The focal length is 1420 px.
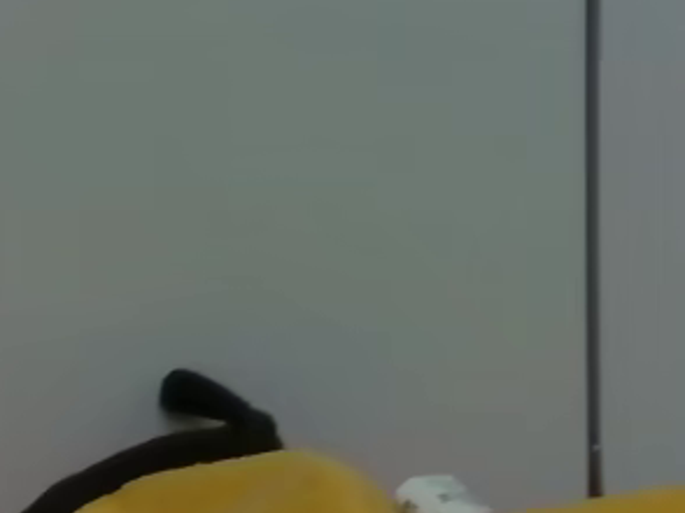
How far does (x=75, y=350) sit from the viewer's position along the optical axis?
353mm

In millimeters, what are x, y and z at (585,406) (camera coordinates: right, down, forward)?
(66, 41, 401)

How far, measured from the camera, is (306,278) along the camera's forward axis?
14.75 inches

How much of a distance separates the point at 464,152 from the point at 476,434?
0.256ft

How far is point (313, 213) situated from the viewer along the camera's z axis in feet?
1.218

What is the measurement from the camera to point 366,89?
0.368m

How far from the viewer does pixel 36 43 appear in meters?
0.337

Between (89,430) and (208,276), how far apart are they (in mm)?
49

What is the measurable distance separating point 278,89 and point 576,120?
0.081 m

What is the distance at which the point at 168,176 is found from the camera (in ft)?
1.170

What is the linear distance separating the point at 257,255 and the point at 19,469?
8.1cm

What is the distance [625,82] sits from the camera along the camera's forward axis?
1.256 feet

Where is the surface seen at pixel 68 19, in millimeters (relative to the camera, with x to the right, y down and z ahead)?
(-66, -58, 339)

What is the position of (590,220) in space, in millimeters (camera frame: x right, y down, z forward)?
(66, -10, 389)

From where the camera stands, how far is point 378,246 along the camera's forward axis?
1.238ft

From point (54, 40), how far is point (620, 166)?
0.506 feet

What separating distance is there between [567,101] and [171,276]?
11.4cm

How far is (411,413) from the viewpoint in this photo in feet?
1.278
